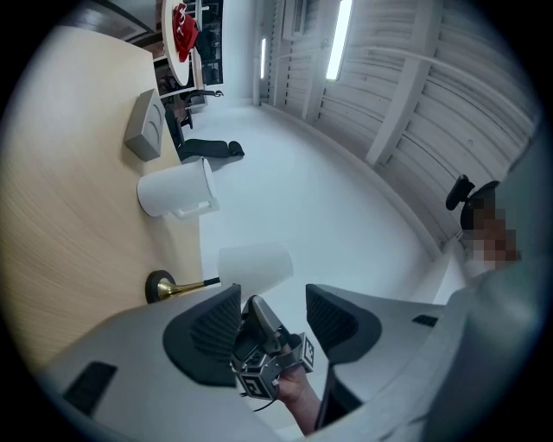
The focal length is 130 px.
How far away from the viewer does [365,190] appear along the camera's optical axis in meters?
1.312

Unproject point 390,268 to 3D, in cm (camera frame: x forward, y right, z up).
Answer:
(77.5, 90.1, -38.7)

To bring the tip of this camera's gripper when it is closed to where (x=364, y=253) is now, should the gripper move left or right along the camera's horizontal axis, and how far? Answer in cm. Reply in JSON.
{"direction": "right", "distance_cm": 67.2}

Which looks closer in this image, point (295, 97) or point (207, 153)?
point (207, 153)

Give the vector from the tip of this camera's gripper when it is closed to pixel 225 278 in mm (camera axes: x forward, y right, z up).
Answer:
(185, -125, -93)

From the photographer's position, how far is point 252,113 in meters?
3.114

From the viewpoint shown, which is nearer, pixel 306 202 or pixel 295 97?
pixel 306 202

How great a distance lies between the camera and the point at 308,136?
84.06 inches

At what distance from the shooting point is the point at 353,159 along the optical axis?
5.114 feet

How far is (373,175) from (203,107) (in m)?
5.572

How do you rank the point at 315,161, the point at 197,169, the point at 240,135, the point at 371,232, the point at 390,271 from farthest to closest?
the point at 240,135
the point at 315,161
the point at 371,232
the point at 390,271
the point at 197,169

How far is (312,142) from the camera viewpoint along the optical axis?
1963 millimetres

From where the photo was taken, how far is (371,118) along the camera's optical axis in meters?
1.398

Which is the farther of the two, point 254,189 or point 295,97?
point 295,97

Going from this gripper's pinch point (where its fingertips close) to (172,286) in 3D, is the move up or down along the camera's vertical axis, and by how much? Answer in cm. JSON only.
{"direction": "down", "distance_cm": 14.6}

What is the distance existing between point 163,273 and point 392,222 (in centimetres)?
172.4

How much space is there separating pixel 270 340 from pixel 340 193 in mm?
1338

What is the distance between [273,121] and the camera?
2.626 m

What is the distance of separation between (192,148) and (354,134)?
244.7cm

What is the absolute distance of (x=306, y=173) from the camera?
4.547 ft

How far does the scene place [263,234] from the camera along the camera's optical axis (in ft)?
2.944

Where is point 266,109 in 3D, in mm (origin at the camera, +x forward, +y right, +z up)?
(3620, -232, 3691)

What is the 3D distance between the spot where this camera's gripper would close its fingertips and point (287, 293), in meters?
0.681

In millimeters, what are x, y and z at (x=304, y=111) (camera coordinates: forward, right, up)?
(2323, 672, 2328)

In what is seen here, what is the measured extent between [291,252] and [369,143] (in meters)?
2.109

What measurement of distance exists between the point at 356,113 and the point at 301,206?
2046mm

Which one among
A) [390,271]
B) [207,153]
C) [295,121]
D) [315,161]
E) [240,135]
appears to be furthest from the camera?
[295,121]
